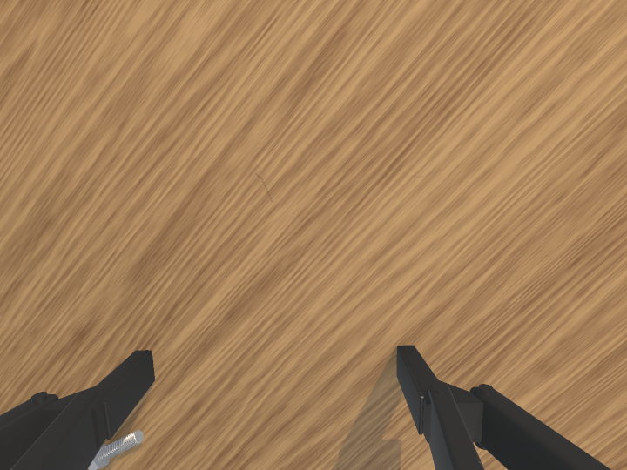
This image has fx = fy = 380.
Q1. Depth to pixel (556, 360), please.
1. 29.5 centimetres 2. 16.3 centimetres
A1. 2. 16.3 centimetres

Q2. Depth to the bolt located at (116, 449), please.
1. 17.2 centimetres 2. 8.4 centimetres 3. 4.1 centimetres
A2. 1. 17.2 centimetres

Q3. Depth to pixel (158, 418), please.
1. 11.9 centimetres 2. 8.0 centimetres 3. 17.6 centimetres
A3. 3. 17.6 centimetres

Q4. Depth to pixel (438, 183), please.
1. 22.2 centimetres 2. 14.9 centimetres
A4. 2. 14.9 centimetres

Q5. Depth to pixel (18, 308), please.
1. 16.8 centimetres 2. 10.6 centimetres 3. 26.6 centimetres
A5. 1. 16.8 centimetres

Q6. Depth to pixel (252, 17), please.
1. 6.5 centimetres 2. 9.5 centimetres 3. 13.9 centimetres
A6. 3. 13.9 centimetres

